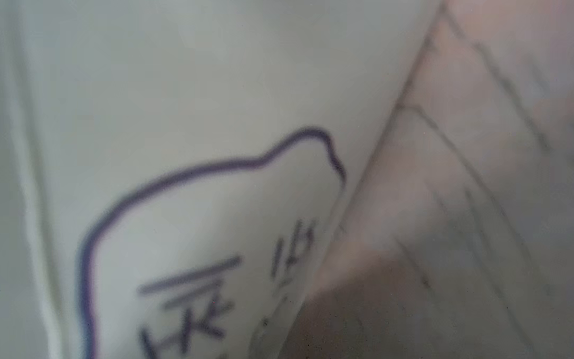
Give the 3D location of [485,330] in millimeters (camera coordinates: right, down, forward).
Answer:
(32, 23, 58)

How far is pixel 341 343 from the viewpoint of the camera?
0.082 m

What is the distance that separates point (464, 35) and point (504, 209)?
0.082 feet

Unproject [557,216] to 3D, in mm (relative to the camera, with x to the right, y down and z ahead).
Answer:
(36, 5, 50)

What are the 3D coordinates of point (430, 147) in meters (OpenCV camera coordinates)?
(0.024, -0.005, 0.061)

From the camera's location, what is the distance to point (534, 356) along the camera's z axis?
0.054 metres

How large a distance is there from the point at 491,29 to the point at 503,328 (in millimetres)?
42

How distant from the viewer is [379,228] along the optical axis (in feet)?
0.232

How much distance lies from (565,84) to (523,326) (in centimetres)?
3.3

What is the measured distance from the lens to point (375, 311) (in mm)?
74

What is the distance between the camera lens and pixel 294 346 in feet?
0.309

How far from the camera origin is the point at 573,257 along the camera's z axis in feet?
0.161

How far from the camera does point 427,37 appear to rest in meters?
0.060

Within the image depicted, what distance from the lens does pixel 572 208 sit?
4.9 centimetres

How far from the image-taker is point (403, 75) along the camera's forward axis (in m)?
0.062

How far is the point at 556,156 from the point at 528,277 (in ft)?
0.055
